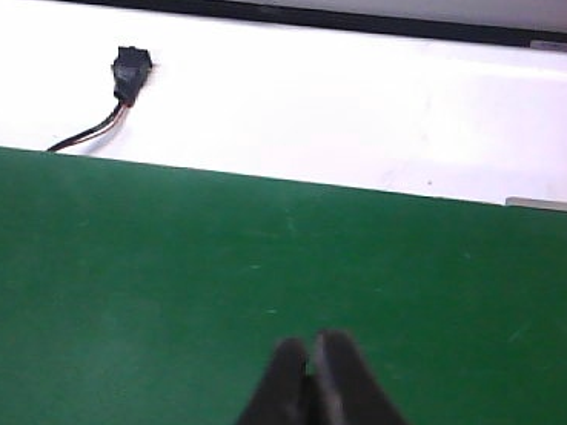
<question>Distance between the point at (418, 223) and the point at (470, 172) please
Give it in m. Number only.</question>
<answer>0.112</answer>
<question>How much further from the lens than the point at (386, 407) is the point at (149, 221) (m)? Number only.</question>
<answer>0.264</answer>
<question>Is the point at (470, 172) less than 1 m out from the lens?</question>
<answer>yes</answer>
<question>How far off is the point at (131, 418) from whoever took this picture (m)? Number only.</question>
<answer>0.306</answer>
